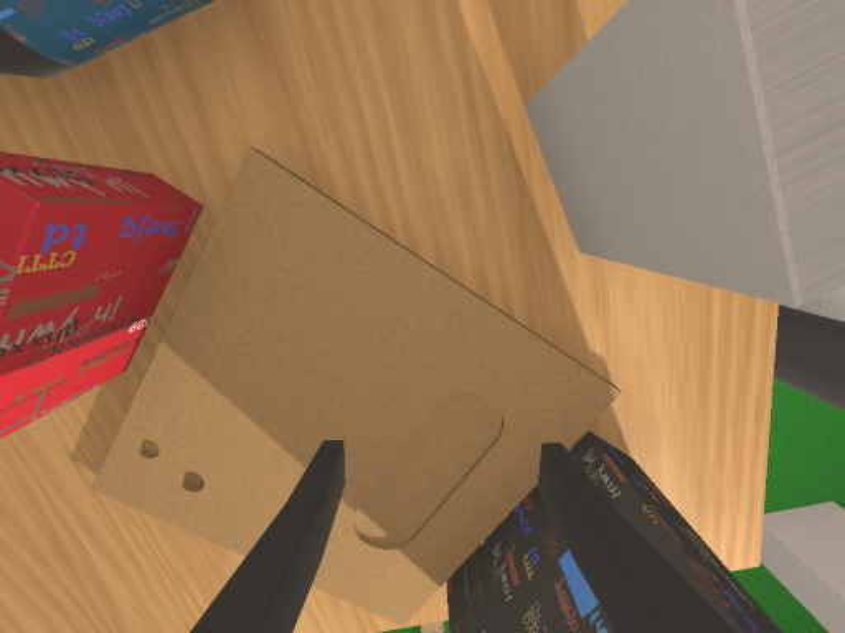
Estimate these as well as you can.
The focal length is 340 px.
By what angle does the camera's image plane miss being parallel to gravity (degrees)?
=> 73 degrees
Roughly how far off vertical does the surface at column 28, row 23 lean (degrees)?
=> 28 degrees
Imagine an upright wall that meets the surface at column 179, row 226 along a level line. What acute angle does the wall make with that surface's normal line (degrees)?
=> 90 degrees
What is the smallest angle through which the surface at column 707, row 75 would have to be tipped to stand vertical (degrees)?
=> 0 degrees
